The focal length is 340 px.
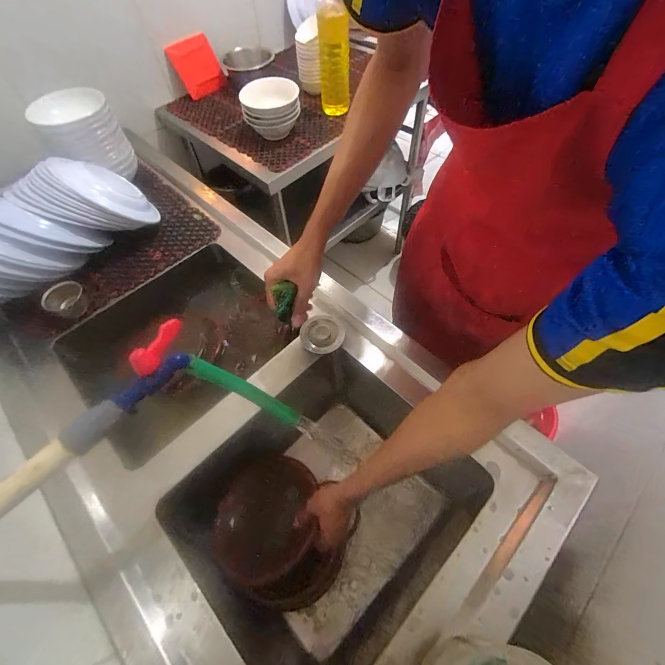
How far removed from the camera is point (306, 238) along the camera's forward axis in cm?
51.3

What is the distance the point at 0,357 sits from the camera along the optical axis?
62.4cm

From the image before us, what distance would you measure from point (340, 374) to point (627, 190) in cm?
75.7

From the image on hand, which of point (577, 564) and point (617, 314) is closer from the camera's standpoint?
point (617, 314)

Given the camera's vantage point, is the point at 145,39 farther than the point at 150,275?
Yes

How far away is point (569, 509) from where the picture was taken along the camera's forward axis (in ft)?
1.546

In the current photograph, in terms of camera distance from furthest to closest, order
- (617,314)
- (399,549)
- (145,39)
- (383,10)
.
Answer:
(145,39) → (399,549) → (383,10) → (617,314)

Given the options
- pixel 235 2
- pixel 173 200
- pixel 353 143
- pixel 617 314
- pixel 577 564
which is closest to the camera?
pixel 617 314

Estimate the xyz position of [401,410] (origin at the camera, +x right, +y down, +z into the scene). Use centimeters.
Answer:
(17.3, 19.6, 84.1)

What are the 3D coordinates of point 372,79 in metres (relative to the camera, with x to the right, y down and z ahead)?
(0.055, -0.347, 0.459)

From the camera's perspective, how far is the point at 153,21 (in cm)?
106.3

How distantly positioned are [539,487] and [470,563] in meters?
0.150

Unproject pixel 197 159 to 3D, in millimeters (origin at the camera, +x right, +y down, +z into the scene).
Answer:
(-543, -695, 1346)

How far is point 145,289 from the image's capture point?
0.750 meters

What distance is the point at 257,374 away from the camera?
607mm

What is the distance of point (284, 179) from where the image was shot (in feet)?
3.194

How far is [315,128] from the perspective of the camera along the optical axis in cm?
102.9

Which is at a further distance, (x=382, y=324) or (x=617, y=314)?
(x=382, y=324)

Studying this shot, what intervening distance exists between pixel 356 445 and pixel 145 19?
1422 millimetres

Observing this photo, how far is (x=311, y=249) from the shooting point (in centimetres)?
51.1

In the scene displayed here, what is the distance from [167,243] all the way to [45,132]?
0.331 meters

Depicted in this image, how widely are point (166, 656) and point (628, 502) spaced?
2.330 feet

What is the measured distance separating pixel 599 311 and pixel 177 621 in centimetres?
58.6
